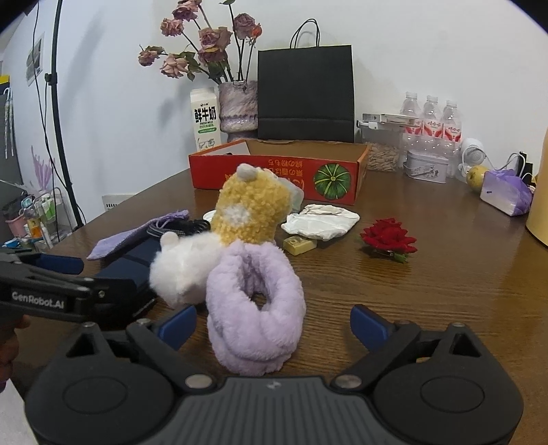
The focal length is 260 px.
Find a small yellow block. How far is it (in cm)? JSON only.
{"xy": [299, 245], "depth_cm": 26.2}
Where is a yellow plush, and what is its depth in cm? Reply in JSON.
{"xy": [253, 208], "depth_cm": 18.6}
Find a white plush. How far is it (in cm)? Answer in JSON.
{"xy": [185, 267], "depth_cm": 16.7}
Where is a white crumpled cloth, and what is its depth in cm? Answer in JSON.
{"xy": [322, 220], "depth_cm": 29.5}
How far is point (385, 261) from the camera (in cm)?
25.0
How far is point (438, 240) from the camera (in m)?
0.282
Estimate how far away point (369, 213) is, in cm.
35.7
